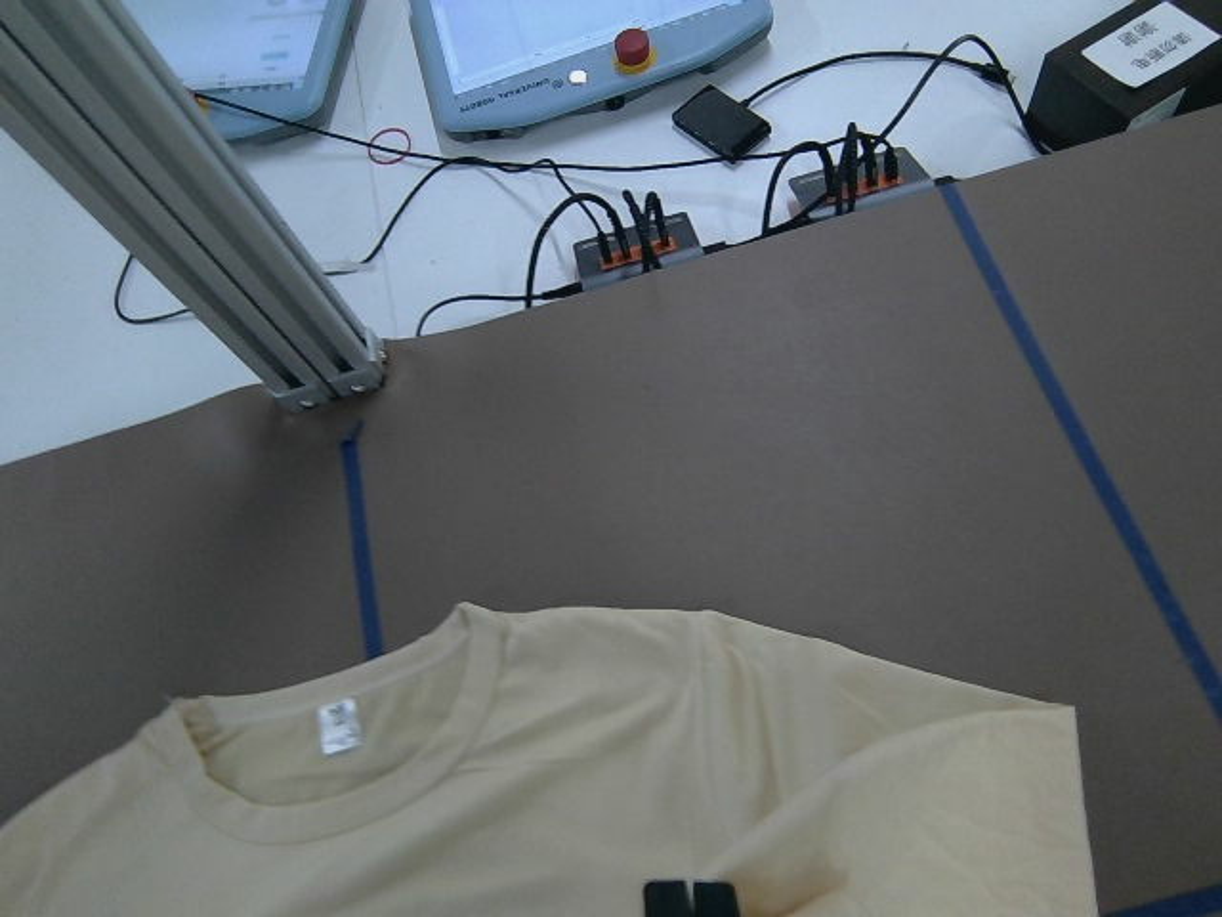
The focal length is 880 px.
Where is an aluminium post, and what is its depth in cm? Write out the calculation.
Position in the image: (210, 232)
Edges: (123, 245), (235, 159)
Span in pixels = √((235 − 123)² + (245 − 159)²) = 141 px
Physical span ≈ 6.8 cm
Distance from the camera = focal length × physical span / span in pixels = 880 × 6.8 / 141 = 42.4 cm
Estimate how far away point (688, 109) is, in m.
0.74
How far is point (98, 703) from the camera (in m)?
0.50
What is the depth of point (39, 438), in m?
0.72
